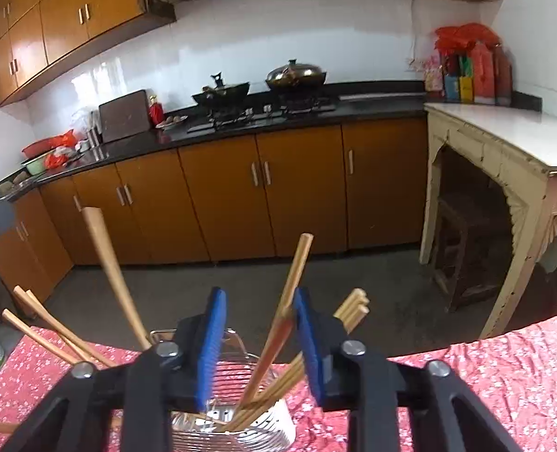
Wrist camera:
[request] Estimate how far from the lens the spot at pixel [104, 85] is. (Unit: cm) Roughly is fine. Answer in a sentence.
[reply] In camera coordinates, the spot at pixel [104, 85] has a depth of 159 centimetres.
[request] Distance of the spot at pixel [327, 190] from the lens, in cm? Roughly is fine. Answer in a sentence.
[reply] Relative to the camera, the spot at pixel [327, 190] sits at a depth of 131 centimetres.
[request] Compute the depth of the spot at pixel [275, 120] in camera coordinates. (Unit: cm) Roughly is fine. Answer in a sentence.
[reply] The distance between the lens and the spot at pixel [275, 120] is 120 centimetres.
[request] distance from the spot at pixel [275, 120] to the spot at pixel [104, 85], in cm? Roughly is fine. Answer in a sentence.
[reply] Measured point to point, the spot at pixel [275, 120] and the spot at pixel [104, 85] are 139 centimetres apart.
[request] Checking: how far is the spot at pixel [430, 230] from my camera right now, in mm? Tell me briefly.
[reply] The spot at pixel [430, 230] sits 1263 millimetres from the camera.
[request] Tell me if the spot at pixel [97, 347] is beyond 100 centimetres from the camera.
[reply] no
